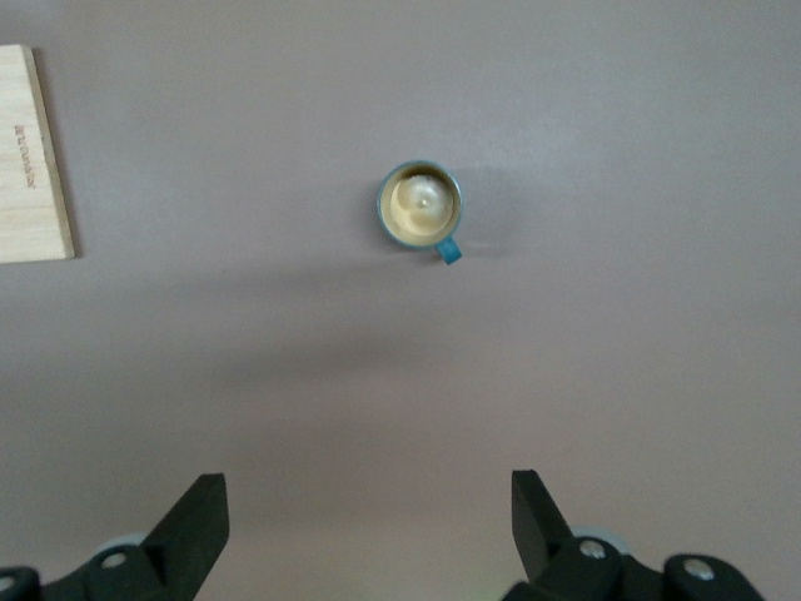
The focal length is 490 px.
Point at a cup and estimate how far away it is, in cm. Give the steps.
Pixel: (418, 194)
Opposite edges: (419, 160), (419, 249)
Size in the image = 249 - 160 = 89 px
Real size ≈ 9.6 cm
Distance = focal length × real size / size in the image = 490 × 9.6 / 89 = 52.9 cm
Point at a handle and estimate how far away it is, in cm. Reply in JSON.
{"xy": [448, 249], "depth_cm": 53.4}
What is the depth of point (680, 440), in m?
0.59
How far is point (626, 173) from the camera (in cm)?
53.8
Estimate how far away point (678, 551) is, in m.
0.62
